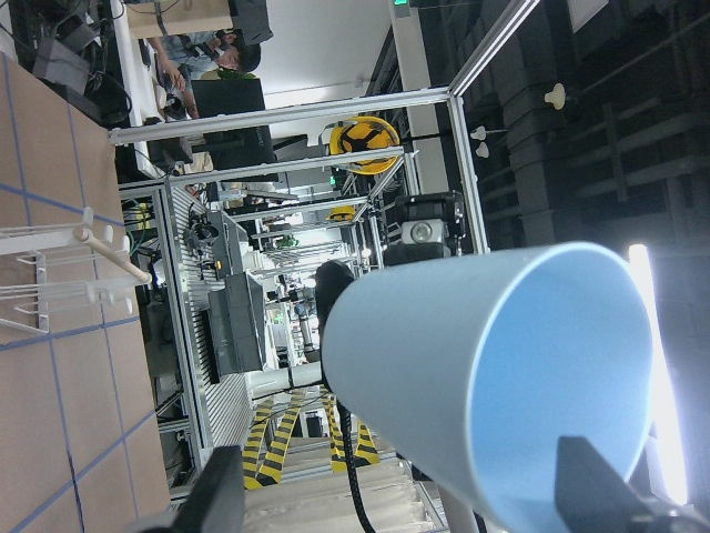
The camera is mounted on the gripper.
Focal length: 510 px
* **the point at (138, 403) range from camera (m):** 1.197
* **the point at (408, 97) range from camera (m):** 1.296
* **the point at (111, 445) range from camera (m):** 1.015
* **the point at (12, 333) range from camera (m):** 0.739
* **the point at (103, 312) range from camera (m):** 1.084
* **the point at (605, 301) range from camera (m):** 0.166
